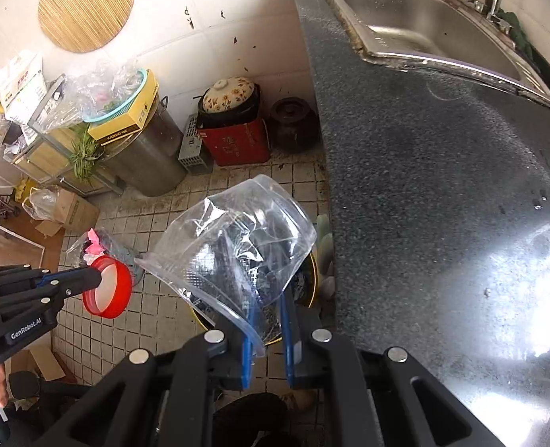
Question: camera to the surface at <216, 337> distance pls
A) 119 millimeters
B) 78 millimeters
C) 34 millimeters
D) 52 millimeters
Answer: B

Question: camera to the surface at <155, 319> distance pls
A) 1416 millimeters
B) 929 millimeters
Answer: B

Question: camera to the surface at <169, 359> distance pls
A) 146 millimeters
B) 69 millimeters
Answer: B

